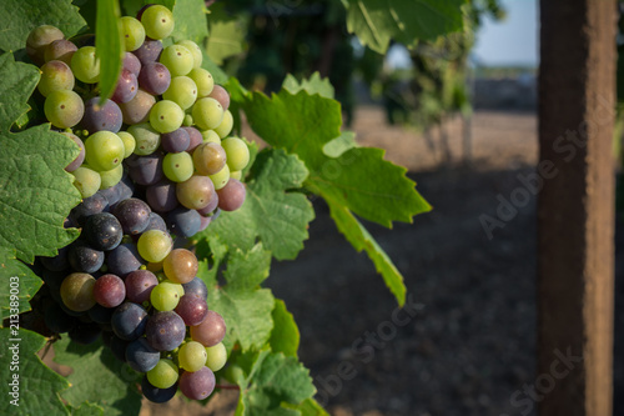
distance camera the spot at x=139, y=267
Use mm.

375mm

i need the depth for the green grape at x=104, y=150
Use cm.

35.8cm

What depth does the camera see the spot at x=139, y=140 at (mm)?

377mm

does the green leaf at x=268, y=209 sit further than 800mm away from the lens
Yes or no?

no

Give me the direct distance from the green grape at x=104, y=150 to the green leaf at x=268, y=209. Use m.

0.121m

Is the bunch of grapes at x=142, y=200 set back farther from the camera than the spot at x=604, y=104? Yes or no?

no

